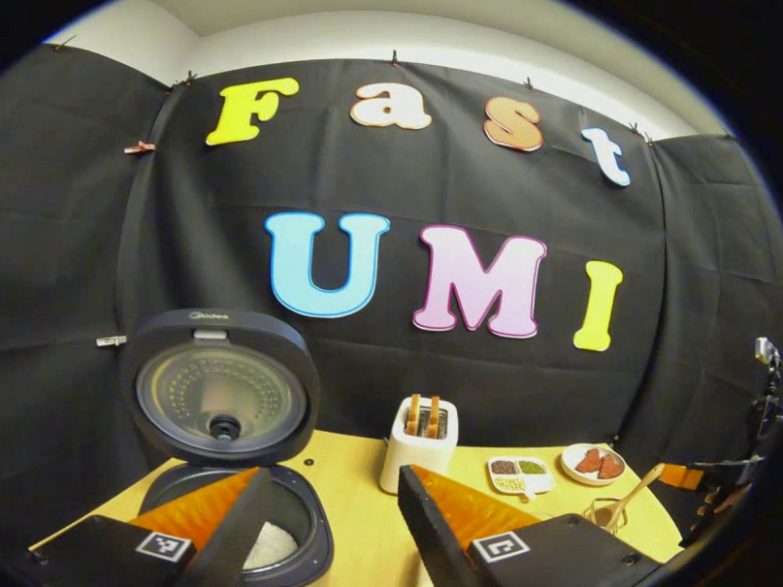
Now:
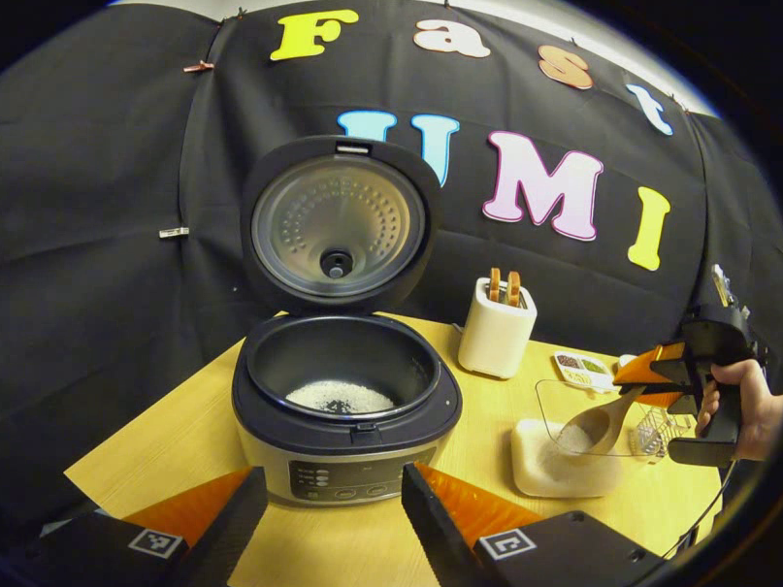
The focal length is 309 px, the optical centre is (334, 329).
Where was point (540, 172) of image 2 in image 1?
[476, 268]
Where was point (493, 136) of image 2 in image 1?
[425, 232]
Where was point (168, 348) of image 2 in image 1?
[111, 448]
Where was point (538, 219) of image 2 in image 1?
[472, 324]
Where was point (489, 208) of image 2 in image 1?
[419, 318]
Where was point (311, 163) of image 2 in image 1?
[176, 348]
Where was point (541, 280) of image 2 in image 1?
[477, 386]
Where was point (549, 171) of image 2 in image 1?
[485, 266]
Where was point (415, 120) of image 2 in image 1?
[343, 221]
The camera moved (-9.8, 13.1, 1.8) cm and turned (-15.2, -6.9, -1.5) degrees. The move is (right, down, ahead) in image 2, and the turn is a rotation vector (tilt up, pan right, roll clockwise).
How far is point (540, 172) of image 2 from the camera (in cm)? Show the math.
In image 1: (476, 268)
Lens distortion: too large to triangulate
Depth by eye ≈ 57.3 cm
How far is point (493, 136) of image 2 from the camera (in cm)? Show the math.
In image 1: (425, 232)
Lens distortion: too large to triangulate
Depth by eye ≈ 57.6 cm
